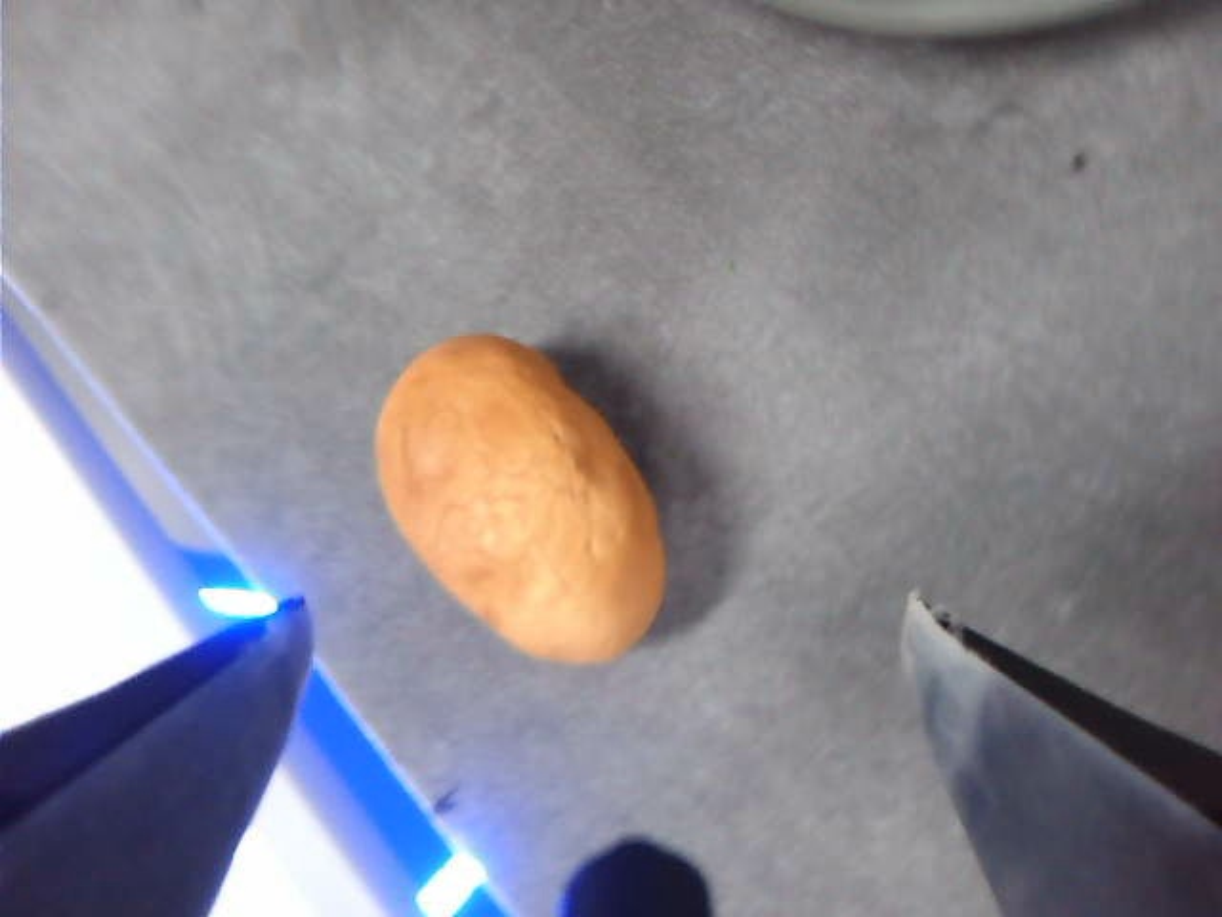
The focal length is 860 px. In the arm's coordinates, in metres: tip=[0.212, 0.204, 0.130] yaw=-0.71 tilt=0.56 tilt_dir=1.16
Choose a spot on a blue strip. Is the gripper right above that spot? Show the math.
Blue strip: pixel (323, 755)
Spot straight below the gripper: (706, 632)
Error right in the picture ~ -0.023 m
Error up in the picture ~ -0.005 m
Picture right, in the arm's axes = (cos(yaw), sin(yaw)) = (cos(-0.71), sin(-0.71)) = (0.758, -0.652)
Picture up, in the arm's axes = (-sin(yaw), cos(yaw)) = (0.652, 0.758)
Move = error right * picture right + error up * picture up = -0.023 * (0.758, -0.652) + (-0.005) * (0.652, 0.758) = (-0.021, 0.011) m
New position = tip + move = (0.212, 0.204) + (-0.021, 0.011) = (0.191, 0.215) m
Distance to move = sqrt((-0.021)**2 + 0.011**2) = 0.024 m
Lined up (within 0.02 m)? 0.024 >= 0.02, so no
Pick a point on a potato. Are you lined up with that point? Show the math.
Potato: pixel (514, 491)
Spot straight below the gripper: (706, 632)
Error right in the picture ~ -0.041 m
Error up in the picture ~ 0.034 m
Picture right, in the arm's axes = (cos(yaw), sin(yaw)) = (cos(-0.71), sin(-0.71)) = (0.758, -0.652)
Picture up, in the arm's axes = (-sin(yaw), cos(yaw)) = (0.652, 0.758)
Move = error right * picture right + error up * picture up = -0.041 * (0.758, -0.652) + 0.034 * (0.652, 0.758) = (-0.009, 0.053) m
New position = tip + move = (0.212, 0.204) + (-0.009, 0.053) = (0.203, 0.257) m
Distance to move = sqrt((-0.009)**2 + 0.053**2) = 0.054 m
Lined up (within 0.02 m)? 0.054 >= 0.02, so no
